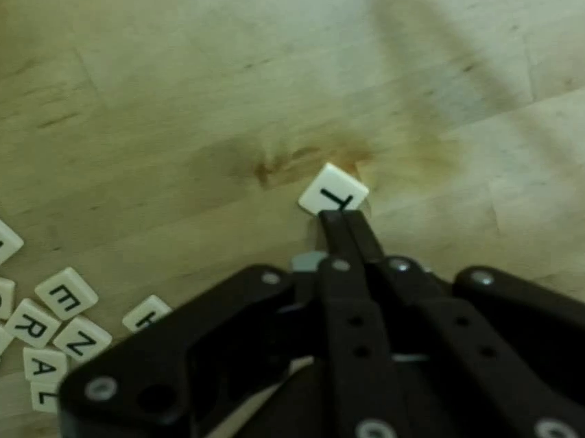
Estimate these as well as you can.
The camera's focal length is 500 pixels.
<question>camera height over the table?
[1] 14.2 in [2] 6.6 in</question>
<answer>[2]</answer>
